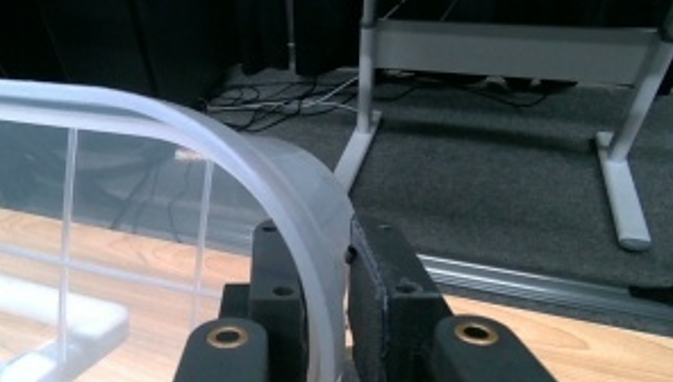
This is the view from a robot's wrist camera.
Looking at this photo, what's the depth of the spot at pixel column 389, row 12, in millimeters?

1706

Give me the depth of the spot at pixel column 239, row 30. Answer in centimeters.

202.5

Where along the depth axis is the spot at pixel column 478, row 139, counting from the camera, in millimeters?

1716

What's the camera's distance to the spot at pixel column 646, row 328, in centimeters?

114.5

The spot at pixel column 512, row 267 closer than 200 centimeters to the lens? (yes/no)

yes

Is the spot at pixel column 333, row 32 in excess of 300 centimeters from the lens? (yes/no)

no

